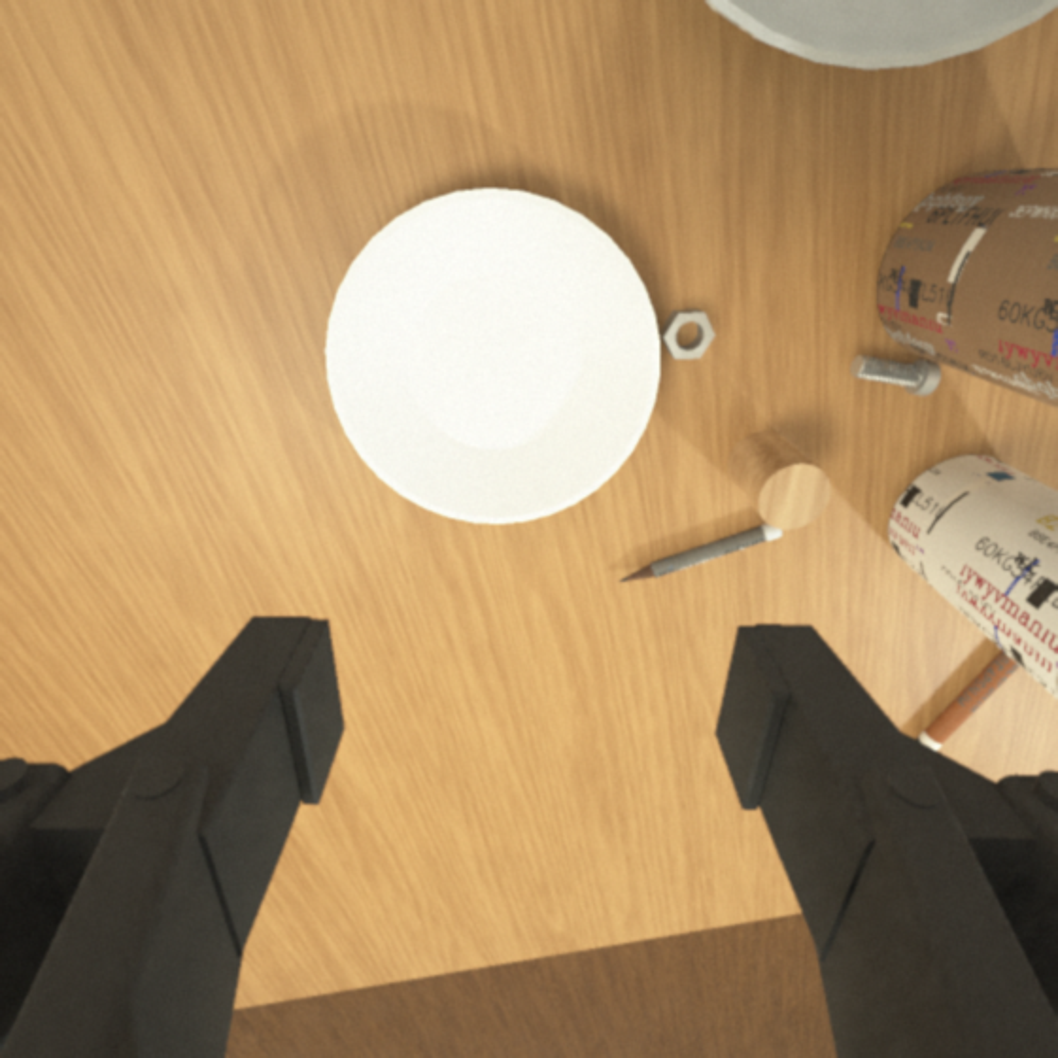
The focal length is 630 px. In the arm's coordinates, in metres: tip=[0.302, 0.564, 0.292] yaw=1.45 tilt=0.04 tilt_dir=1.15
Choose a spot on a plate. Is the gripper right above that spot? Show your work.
Plate: pixel (494, 356)
Spot straight below the gripper: (507, 358)
Offset right in the picture ≈ -0.006 m
Offset up in the picture ≈ 0.000 m
Picture right, in the arm's axes = (cos(yaw), sin(yaw)) = (cos(1.45), sin(1.45)) = (0.121, 0.993)
Picture up, in the arm's axes = (-sin(yaw), cos(yaw)) = (-0.993, 0.121)
Move = offset right * picture right + offset up * picture up = -0.006 * (0.121, 0.993) + 0.000 * (-0.993, 0.121) = (-0.001, -0.006) m
Goal = tip + move = (0.302, 0.564) + (-0.001, -0.006) = (0.301, 0.558) m
Distance to move = sqrt((-0.001)^2 + (-0.006)^2) = 0.006 m
Lined up (within 0.02 m)? 0.006 < 0.02, so yes
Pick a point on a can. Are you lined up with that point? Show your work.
Can: pixel (981, 280)
Spot straight below the gripper: (507, 358)
Offset right in the picture ≈ 0.158 m
Offset up in the picture ≈ 0.042 m
Picture right, in the arm's axes = (cos(yaw), sin(yaw)) = (cos(1.45), sin(1.45)) = (0.121, 0.993)
Picture up, in the arm's axes = (-sin(yaw), cos(yaw)) = (-0.993, 0.121)
Move = offset right * picture right + offset up * picture up = 0.158 * (0.121, 0.993) + 0.042 * (-0.993, 0.121) = (-0.023, 0.162) m
Goal = tip + move = (0.302, 0.564) + (-0.023, 0.162) = (0.279, 0.726) m
Distance to move = sqrt((-0.023)^2 + 0.162^2) = 0.164 m
Lined up (within 0.02 m)? 0.164 >= 0.02, so no
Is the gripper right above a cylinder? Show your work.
Cylinder: pixel (779, 480)
Spot straight below the gripper: (507, 358)
Offset right in the picture ≈ 0.117 m
Offset up in the picture ≈ -0.042 m
Picture right, in the arm's axes = (cos(yaw), sin(yaw)) = (cos(1.45), sin(1.45)) = (0.121, 0.993)
Picture up, in the arm's axes = (-sin(yaw), cos(yaw)) = (-0.993, 0.121)
Move = offset right * picture right + offset up * picture up = 0.117 * (0.121, 0.993) + (-0.042) * (-0.993, 0.121) = (0.056, 0.111) m
Goal = tip + move = (0.302, 0.564) + (0.056, 0.111) = (0.358, 0.675) m
Distance to move = sqrt(0.056^2 + 0.111^2) = 0.124 m
Lined up (within 0.02 m)? 0.124 >= 0.02, so no
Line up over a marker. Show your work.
Marker: pixel (968, 699)
Spot straight below the gripper: (507, 358)
Offset right in the picture ≈ 0.284 m
Offset up in the picture ≈ -0.203 m
Picture right, in the arm's axes = (cos(yaw), sin(yaw)) = (cos(1.45), sin(1.45)) = (0.121, 0.993)
Picture up, in the arm's axes = (-sin(yaw), cos(yaw)) = (-0.993, 0.121)
Move = offset right * picture right + offset up * picture up = 0.284 * (0.121, 0.993) + (-0.203) * (-0.993, 0.121) = (0.236, 0.257) m
Goal = tip + move = (0.302, 0.564) + (0.236, 0.257) = (0.538, 0.821) m
Distance to move = sqrt(0.236^2 + 0.257^2) = 0.349 m
Already lined up (within 0.02 m)? 0.349 >= 0.02, so no
